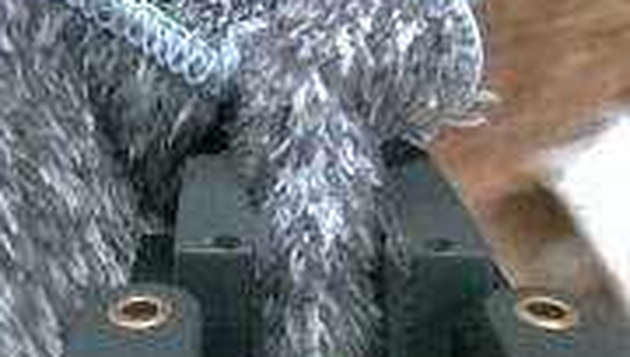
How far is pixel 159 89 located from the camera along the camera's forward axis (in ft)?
0.347

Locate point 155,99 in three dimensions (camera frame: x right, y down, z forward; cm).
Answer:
(-2.2, -1.1, 10.6)

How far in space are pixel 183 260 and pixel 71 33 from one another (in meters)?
0.041

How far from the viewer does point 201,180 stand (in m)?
0.097

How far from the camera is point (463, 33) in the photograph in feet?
0.363

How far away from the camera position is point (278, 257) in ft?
0.287

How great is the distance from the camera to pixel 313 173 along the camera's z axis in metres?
0.092

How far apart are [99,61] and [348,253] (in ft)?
0.146

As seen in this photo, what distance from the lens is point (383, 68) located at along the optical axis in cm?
10.2

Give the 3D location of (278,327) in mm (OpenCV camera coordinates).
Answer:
(-4, 17, 84)

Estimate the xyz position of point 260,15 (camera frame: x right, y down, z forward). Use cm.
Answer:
(-0.8, -2.4, 11.2)

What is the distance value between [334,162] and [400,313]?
2.0cm

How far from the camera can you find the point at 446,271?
0.081m

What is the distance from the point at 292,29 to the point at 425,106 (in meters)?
0.022

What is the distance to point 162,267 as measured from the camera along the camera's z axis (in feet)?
0.307

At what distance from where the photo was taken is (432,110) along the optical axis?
0.112 m
